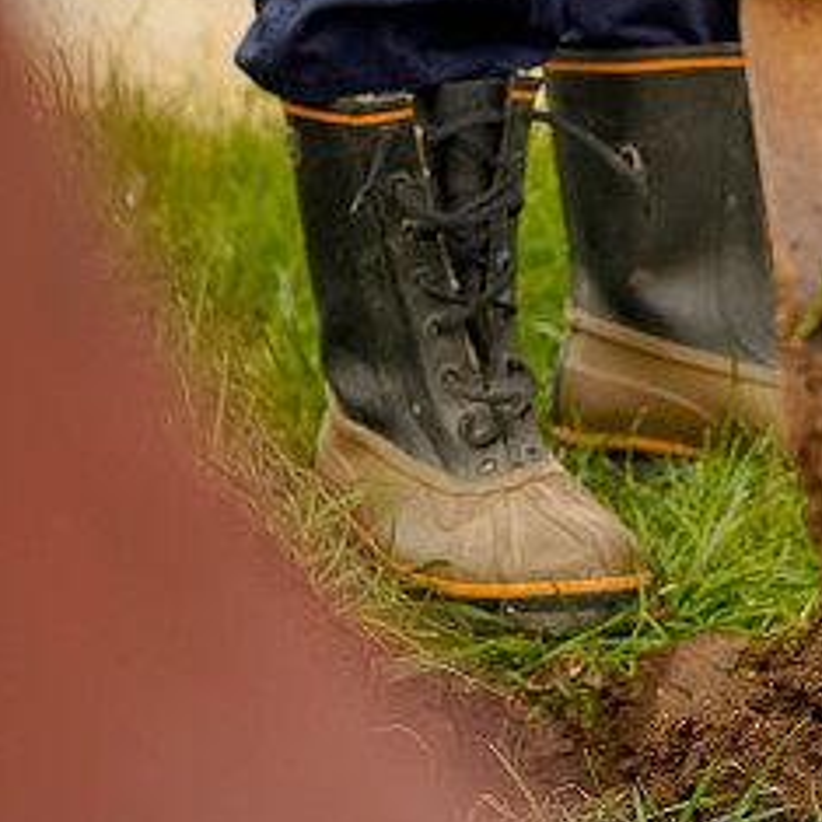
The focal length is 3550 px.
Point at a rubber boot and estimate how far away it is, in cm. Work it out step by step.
Pixel: (442, 355)
Edge pixels: (372, 96), (512, 620)
Size in pixels = √((512 − 372)² + (620 − 96)²) = 542 px
True size ≈ 30.8 cm
Depth = focal length × true size ÷ size in pixels = 3550 × 30.8 ÷ 542 = 201.7 cm
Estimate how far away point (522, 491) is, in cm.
199.5
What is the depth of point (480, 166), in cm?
201.8
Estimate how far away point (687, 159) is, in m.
2.219
